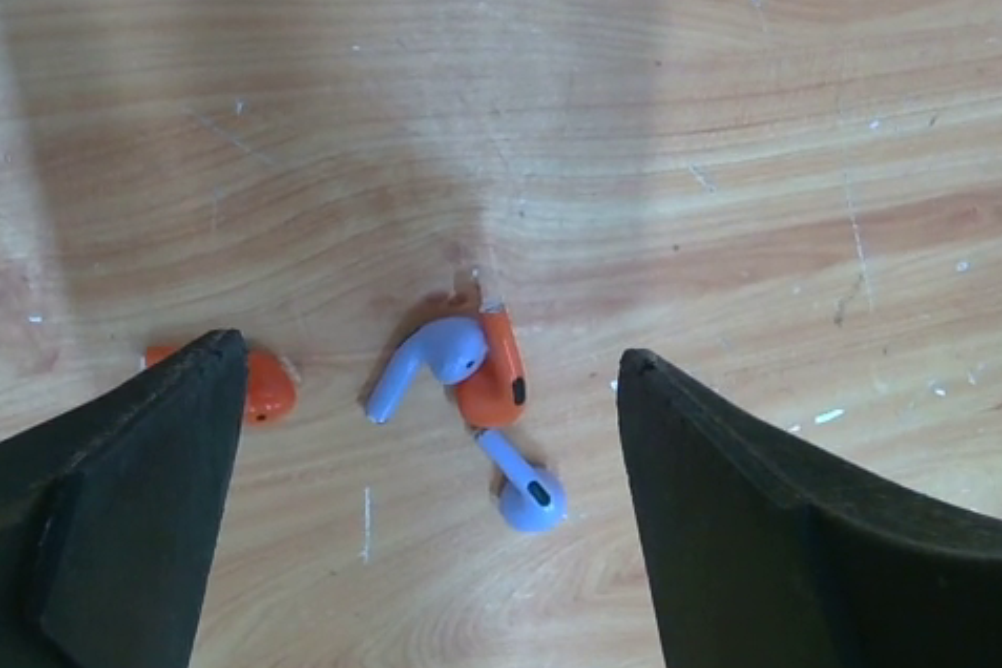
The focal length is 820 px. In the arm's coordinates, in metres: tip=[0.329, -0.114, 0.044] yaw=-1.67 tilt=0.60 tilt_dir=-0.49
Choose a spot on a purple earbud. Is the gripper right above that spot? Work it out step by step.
Purple earbud: at (450, 345)
Spot straight below the gripper: (388, 287)
Offset right in the image ≈ 0.011 m
Offset up in the image ≈ -0.010 m
Image right, in the arm's axes = (cos(yaw), sin(yaw)) = (cos(-1.67), sin(-1.67)) = (-0.099, -0.995)
Image up, in the arm's axes = (-sin(yaw), cos(yaw)) = (0.995, -0.099)
Move = offset right · image right + offset up · image up = 0.011 · (-0.099, -0.995) + (-0.010) · (0.995, -0.099) = (-0.011, -0.010) m
Target = tip + move = (0.329, -0.114) + (-0.011, -0.010) = (0.318, -0.124) m
Length of the move = √((-0.011)² + (-0.010)²) = 0.015 m
Lined up (within 0.02 m)? 0.015 < 0.02, so yes
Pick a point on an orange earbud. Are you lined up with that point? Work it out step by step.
Orange earbud: at (492, 398)
Spot straight below the gripper: (388, 287)
Offset right in the image ≈ 0.023 m
Offset up in the image ≈ -0.026 m
Image right, in the arm's axes = (cos(yaw), sin(yaw)) = (cos(-1.67), sin(-1.67)) = (-0.099, -0.995)
Image up, in the arm's axes = (-sin(yaw), cos(yaw)) = (0.995, -0.099)
Move = offset right · image right + offset up · image up = 0.023 · (-0.099, -0.995) + (-0.026) · (0.995, -0.099) = (-0.028, -0.020) m
Target = tip + move = (0.329, -0.114) + (-0.028, -0.020) = (0.301, -0.134) m
Length of the move = √((-0.028)² + (-0.020)²) = 0.034 m
Lined up (within 0.02 m)? 0.034 ≥ 0.02, so no
